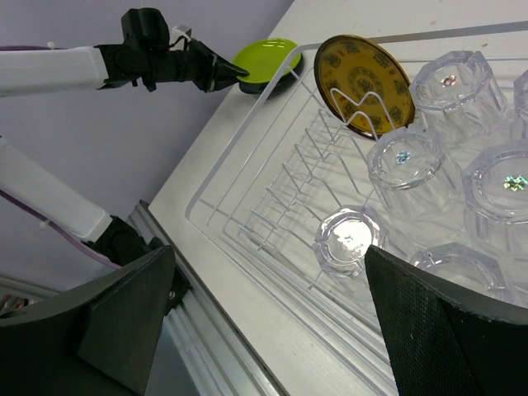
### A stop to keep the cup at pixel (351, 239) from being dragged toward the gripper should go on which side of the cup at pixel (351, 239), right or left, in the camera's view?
left

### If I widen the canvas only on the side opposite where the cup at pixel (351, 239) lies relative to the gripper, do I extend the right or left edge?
left

